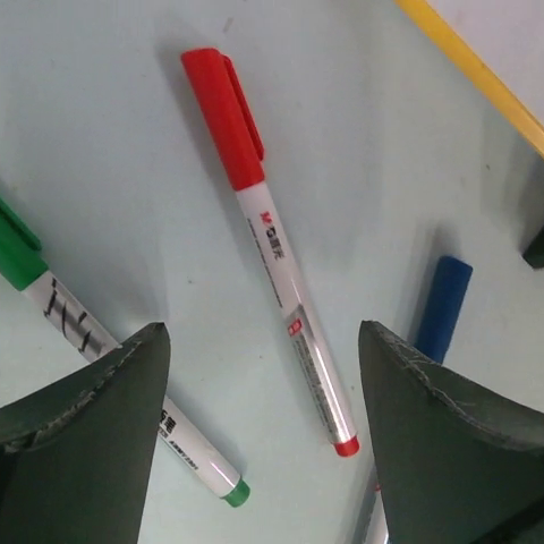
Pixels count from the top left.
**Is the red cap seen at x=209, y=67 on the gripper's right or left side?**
Left

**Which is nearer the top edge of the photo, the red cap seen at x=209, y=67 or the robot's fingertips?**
The red cap seen at x=209, y=67

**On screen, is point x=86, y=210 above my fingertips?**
Yes

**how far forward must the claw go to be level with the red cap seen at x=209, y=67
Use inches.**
2.0 inches

